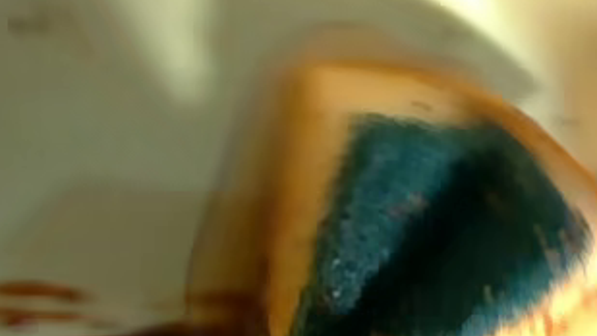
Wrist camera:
viewer distance to the sponge at (x=451, y=238) - 9 centimeters
the spot at (x=306, y=223) distance to camera - 8 centimeters
the spot at (x=559, y=72) depth value - 10 centimeters
distance between the spot at (x=225, y=163) and the sponge at (x=451, y=238) - 3 centimeters
more distant of the spot at (x=35, y=37) / the spot at (x=545, y=315) - the spot at (x=545, y=315)
the spot at (x=553, y=209) depth (from camera) - 9 centimeters
